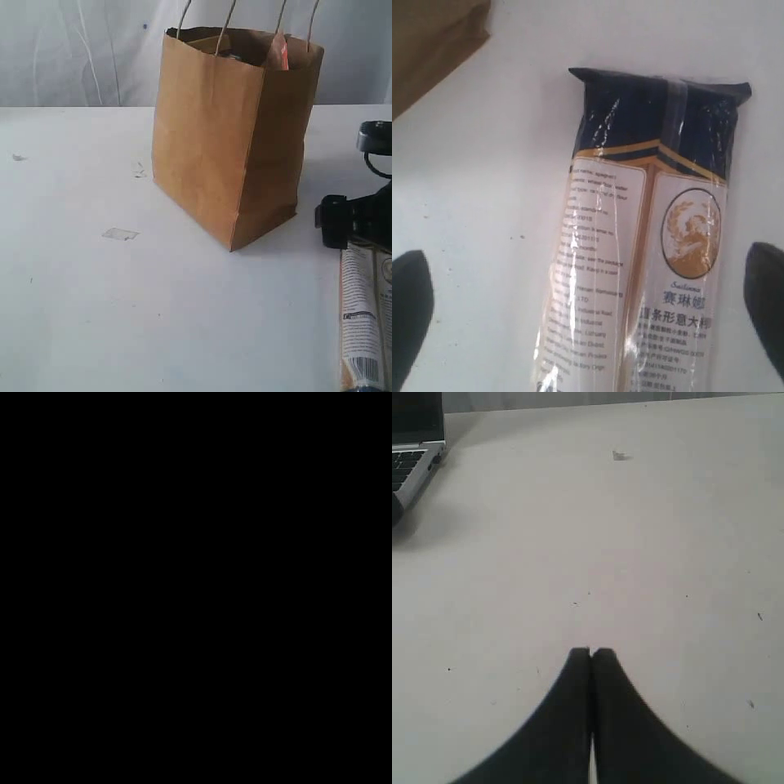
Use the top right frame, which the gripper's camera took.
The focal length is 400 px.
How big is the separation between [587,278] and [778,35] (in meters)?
0.184

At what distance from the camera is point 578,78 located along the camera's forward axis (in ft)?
0.781

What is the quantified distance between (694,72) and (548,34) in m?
0.091

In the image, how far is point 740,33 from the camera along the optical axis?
0.794 feet

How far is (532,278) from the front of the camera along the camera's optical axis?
224 mm

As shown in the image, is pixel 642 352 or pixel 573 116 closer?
pixel 642 352

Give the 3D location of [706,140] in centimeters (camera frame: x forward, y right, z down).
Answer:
(20.4, 6.0, -2.8)

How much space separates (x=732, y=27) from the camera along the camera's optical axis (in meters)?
0.243

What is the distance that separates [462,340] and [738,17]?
0.245 metres

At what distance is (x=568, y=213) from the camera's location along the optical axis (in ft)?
0.649

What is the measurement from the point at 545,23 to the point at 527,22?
0.011 m

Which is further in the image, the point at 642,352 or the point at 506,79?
the point at 506,79

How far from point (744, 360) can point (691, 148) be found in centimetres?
11.7

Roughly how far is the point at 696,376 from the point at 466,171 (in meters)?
0.160

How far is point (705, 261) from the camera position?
7.82 inches

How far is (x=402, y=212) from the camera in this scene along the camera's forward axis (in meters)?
0.227

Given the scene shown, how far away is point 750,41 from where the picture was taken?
0.241 metres

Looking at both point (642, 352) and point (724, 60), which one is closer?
point (642, 352)

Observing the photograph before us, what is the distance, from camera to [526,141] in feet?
0.766

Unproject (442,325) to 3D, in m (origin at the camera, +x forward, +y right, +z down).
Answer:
(0.221, -0.079, 0.070)

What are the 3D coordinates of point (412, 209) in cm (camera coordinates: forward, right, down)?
(22.8, -9.9, 0.8)
